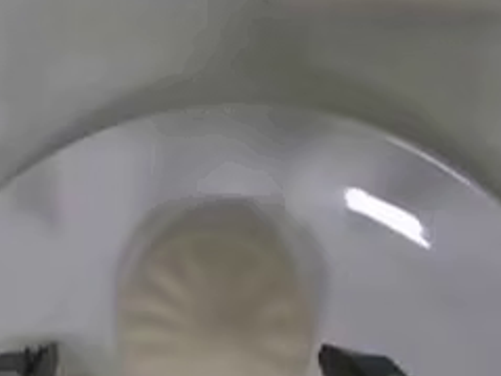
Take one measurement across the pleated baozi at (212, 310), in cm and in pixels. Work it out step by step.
Physical size ~ 7.8 cm
Opposite edges: (116, 310), (315, 310)
Apparent size = 315 - 116 = 199 px
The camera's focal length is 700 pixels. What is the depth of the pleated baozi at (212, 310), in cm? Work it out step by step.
Depth = focal length * physical size / apparent size = 700 * 7.8 / 199 = 27.4 cm
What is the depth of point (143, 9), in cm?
30.4
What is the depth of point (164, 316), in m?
0.26
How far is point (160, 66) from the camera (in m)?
0.30
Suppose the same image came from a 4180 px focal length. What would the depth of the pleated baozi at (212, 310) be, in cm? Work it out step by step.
Depth = focal length * physical size / apparent size = 4180 * 7.8 / 199 = 163.8 cm
